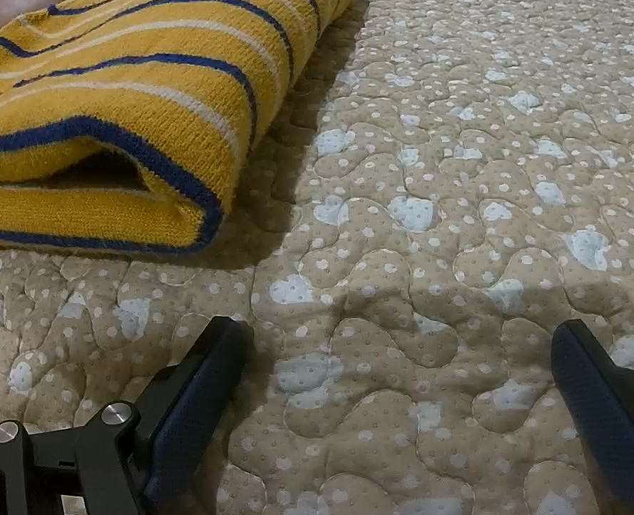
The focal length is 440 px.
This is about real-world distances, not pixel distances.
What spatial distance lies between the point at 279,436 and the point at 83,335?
0.242 feet

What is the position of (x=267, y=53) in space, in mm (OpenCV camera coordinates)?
(-19, -70, 142)

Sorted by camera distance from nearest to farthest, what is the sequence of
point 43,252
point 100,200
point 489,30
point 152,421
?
point 152,421 → point 100,200 → point 43,252 → point 489,30

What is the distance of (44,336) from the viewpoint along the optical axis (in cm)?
12.9

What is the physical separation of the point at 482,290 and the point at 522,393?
0.034m

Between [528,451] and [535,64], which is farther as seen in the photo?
[535,64]

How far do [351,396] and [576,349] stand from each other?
5.6 centimetres

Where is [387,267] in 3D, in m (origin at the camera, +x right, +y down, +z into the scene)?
(0.021, 0.003, 0.133)

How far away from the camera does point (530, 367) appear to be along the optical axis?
0.103 metres

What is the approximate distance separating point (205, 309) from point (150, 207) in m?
0.035

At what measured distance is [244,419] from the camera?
10.6cm

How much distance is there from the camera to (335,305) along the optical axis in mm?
126

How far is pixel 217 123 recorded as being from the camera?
0.369 feet

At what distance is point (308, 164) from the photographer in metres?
0.170

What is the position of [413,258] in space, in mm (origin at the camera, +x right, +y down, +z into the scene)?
(30, 1, 134)

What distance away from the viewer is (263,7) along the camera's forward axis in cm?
15.1

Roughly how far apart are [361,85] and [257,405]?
163 mm

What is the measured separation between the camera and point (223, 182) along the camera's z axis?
0.370 ft

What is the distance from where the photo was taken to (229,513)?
8.9 cm

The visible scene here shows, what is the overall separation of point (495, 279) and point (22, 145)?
0.153m

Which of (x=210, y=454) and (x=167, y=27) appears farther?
(x=167, y=27)

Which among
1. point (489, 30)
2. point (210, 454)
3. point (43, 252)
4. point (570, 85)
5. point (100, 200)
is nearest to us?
point (210, 454)

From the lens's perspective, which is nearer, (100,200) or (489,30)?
(100,200)
